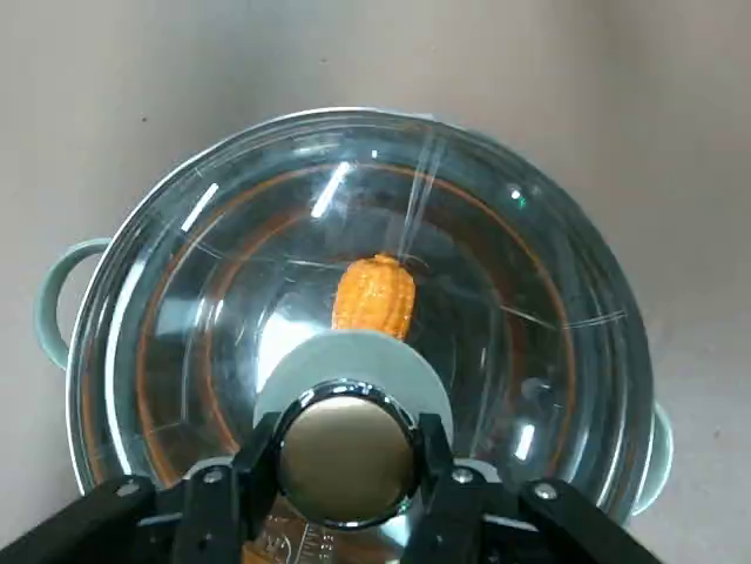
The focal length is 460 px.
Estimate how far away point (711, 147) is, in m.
0.340
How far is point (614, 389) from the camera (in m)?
0.212
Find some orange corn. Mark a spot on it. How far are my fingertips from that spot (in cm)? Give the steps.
Where the fingertips would meet: at (353, 436), depth ~ 15.6 cm
Orange corn: at (372, 295), depth ~ 26.2 cm
Forward = object depth - fingertip depth = 26.2 - 15.6 = 10.6 cm
Right of the fingertips ~ 0.5 cm
Down from the fingertips ~ -4.7 cm
Straight-line distance = sqrt(forward**2 + right**2 + down**2) = sqrt(10.6**2 + 0.5**2 + (-4.7)**2) = 11.6 cm
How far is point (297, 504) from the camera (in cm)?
13.0
